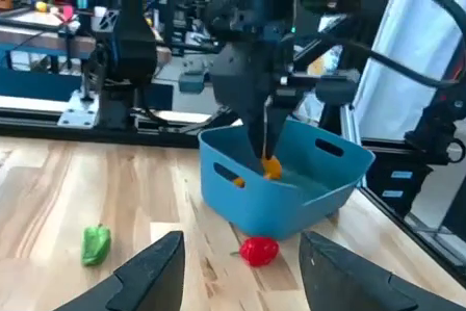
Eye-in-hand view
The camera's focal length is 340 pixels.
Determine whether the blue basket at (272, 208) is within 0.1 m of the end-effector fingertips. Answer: No.
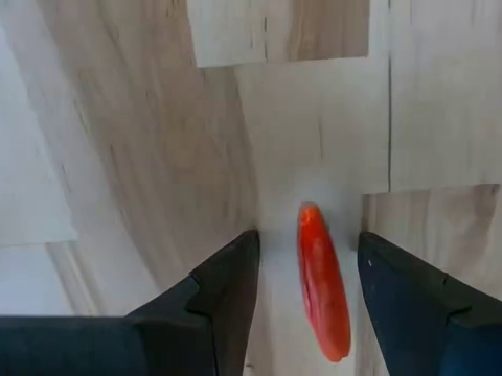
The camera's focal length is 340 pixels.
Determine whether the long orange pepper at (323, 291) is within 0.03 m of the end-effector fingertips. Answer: Yes.
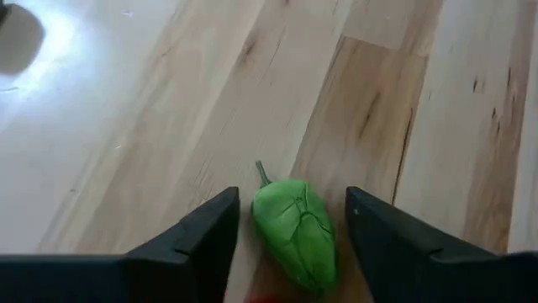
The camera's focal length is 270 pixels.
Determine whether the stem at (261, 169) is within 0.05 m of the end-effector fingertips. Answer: Yes.
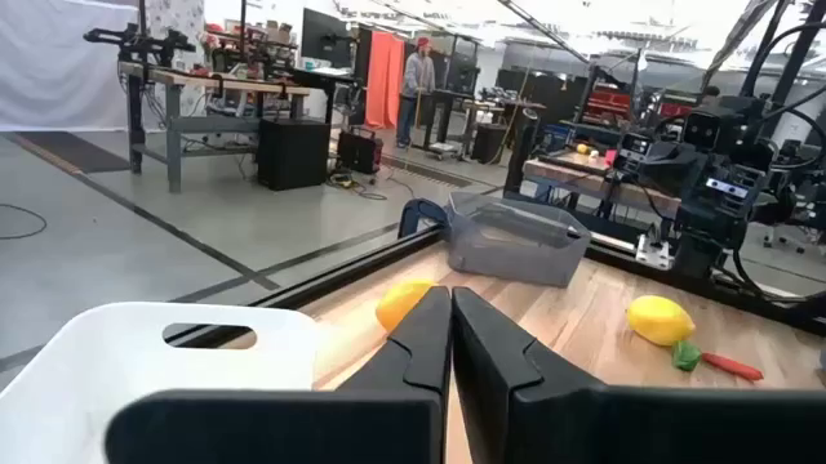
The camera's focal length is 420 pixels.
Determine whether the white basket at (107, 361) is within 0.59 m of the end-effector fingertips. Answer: Yes.
